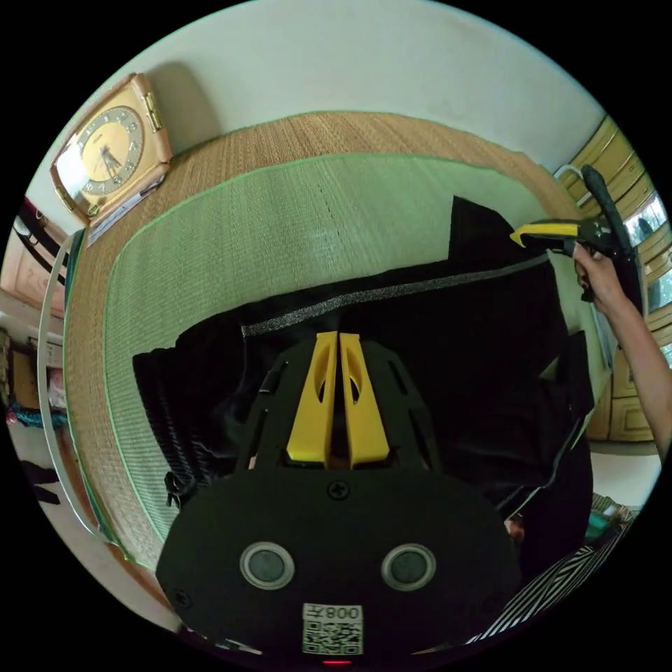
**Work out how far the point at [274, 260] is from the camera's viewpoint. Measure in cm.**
About 20.2 centimetres.

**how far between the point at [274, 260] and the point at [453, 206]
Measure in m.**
0.280 metres

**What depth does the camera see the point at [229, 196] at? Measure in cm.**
Looks like 21.4 centimetres.

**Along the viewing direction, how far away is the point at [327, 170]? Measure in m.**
Maybe 0.228 metres.

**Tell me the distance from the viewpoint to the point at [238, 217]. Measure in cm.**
It's 20.9 centimetres away.

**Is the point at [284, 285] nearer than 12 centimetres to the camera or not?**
No.

